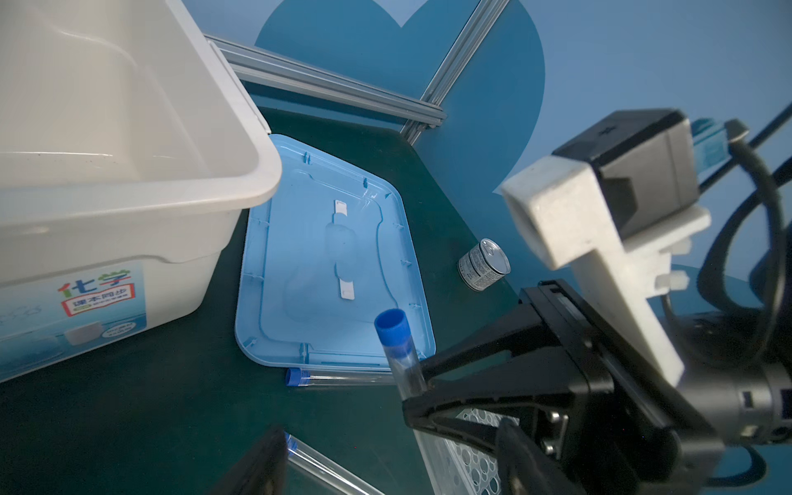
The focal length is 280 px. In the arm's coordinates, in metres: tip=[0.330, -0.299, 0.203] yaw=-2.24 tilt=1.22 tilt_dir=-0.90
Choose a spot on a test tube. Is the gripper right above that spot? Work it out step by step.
Test tube: at (303, 456)
Spot straight below the gripper: (257, 485)
Error right in the image ≈ 0.032 m
Error up in the image ≈ 0.020 m
Image right, in the arm's axes = (cos(yaw), sin(yaw)) = (cos(-2.24), sin(-2.24)) = (-0.620, -0.784)
Image up, in the arm's axes = (-sin(yaw), cos(yaw)) = (0.784, -0.620)
Move = error right · image right + error up · image up = 0.032 · (-0.620, -0.784) + 0.020 · (0.784, -0.620) = (-0.004, -0.037) m
Goal = tip + move = (0.330, -0.299) + (-0.004, -0.037) = (0.326, -0.336) m
Distance to move = √((-0.004)² + (-0.037)²) = 0.037 m
Lined up (within 0.02 m)? 0.037 ≥ 0.02, so no
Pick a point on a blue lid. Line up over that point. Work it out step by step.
Blue lid: at (328, 260)
Spot straight below the gripper: (257, 485)
Error right in the image ≈ 0.022 m
Error up in the image ≈ 0.223 m
Image right, in the arm's axes = (cos(yaw), sin(yaw)) = (cos(-2.24), sin(-2.24)) = (-0.620, -0.784)
Image up, in the arm's axes = (-sin(yaw), cos(yaw)) = (0.784, -0.620)
Move = error right · image right + error up · image up = 0.022 · (-0.620, -0.784) + 0.223 · (0.784, -0.620) = (0.161, -0.156) m
Goal = tip + move = (0.330, -0.299) + (0.161, -0.156) = (0.491, -0.455) m
Distance to move = √(0.161² + (-0.156)²) = 0.224 m
Lined up already (within 0.02 m)? 0.224 ≥ 0.02, so no
